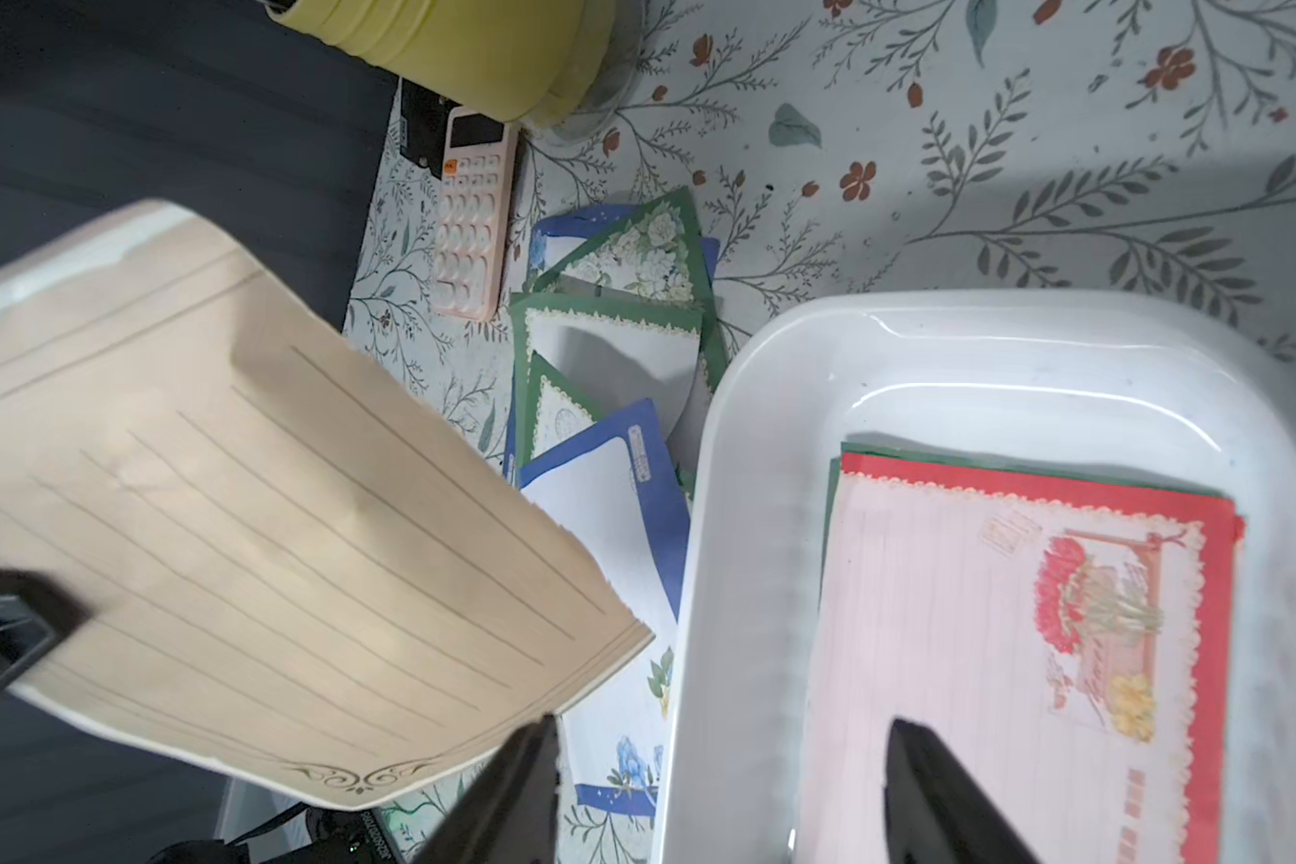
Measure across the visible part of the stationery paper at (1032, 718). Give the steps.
Real size: about 13.4 cm
Opposite edges: (808, 704), (1222, 731)
Apparent size = sqrt((1222 - 808)^2 + (731 - 704)^2) = 415 px
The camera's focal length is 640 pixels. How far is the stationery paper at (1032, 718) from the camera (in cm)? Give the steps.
Distance = focal length * real size / apparent size = 640 * 13.4 / 415 = 20.7 cm
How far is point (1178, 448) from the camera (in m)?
0.187
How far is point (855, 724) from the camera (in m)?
0.243
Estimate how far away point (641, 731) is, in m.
0.305
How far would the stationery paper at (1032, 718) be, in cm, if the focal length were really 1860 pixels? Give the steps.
Distance = focal length * real size / apparent size = 1860 * 13.4 / 415 = 60.1 cm
